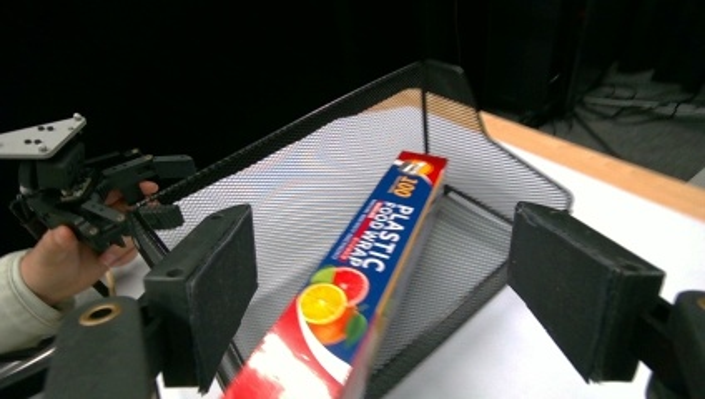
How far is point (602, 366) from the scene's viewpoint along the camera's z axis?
70mm

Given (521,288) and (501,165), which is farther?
(501,165)

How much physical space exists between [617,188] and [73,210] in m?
0.558

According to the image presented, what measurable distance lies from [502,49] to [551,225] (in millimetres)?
1646

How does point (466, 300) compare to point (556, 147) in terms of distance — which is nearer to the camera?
point (466, 300)

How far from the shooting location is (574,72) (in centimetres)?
141.7

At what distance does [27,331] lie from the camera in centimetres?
34.5

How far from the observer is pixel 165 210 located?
314mm

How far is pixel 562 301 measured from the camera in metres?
0.079

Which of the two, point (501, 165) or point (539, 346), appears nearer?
point (539, 346)

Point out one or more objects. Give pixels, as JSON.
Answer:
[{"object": "box", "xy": [366, 250]}]

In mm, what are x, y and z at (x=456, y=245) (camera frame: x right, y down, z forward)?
(110, 49, 381)

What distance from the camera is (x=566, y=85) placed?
4.836ft

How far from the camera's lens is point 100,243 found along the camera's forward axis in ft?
1.032

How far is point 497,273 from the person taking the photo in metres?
0.292

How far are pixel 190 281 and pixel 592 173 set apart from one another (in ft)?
1.652

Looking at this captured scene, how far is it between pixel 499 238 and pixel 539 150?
0.189 meters

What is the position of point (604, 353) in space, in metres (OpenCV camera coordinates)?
(0.048, 0.030, 0.069)
